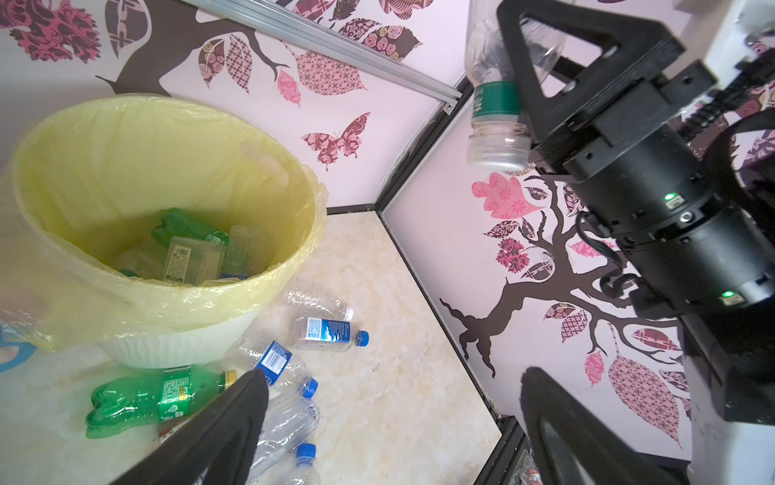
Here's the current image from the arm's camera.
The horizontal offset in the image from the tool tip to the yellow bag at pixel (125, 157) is 33.6cm to the left.
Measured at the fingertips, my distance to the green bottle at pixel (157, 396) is 43.5cm.
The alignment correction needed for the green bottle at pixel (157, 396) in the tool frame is 30.8cm to the left and 25.5cm down.
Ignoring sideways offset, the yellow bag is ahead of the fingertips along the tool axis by 29.0cm.
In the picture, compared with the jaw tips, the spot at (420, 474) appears lower.
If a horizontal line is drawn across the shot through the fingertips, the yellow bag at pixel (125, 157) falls above it.
